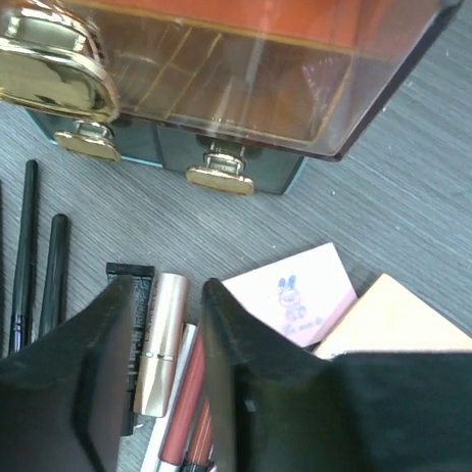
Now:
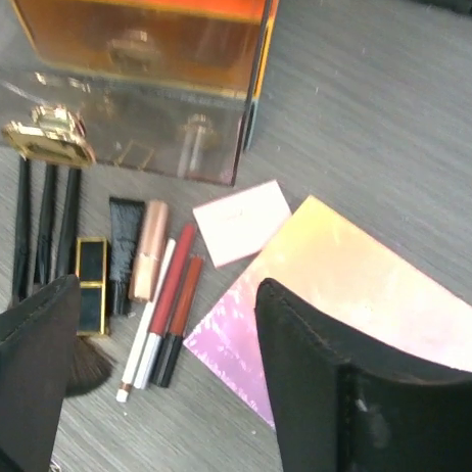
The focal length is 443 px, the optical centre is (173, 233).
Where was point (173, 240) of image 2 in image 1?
[192, 327]
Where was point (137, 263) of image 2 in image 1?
[144, 363]
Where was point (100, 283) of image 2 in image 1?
hidden
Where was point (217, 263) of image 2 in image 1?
hidden
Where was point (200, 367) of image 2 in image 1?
out of view
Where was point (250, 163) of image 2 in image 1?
[294, 213]
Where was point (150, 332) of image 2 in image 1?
[162, 460]
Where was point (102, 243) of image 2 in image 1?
hidden
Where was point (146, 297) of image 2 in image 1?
[157, 413]
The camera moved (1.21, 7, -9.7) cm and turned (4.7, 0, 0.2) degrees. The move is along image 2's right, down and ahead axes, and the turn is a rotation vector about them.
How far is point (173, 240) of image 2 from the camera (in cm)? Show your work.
In image 1: (192, 327)
Lens distortion: small
Corrected for the turn = (192, 327) rotated by (-4.7, 0, -0.2) degrees = (193, 366)
Shift in y = 366 - 240 = 126 px
Pixels from centre = 366 - 233 = 133 px
Depth = (focal length * move down - pixels from centre * move ahead) / shift = (443 * 7 - 133 * (-9.7)) / 126 = (3101 - (-1290.1)) / 126 = 4391.1 / 126 = 34.9 cm
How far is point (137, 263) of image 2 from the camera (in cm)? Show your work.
In image 1: (144, 363)
Lens distortion: small
Corrected for the turn = (144, 363) rotated by (-4.7, 0, -0.2) degrees = (144, 404)
Shift in y = 404 - 263 = 141 px
Pixels from centre = 404 - 233 = 171 px
Depth = (focal length * move down - pixels from centre * move ahead) / shift = (443 * 7 - 171 * (-9.7)) / 141 = (3101 - (-1658.7)) / 141 = 4759.7 / 141 = 33.8 cm
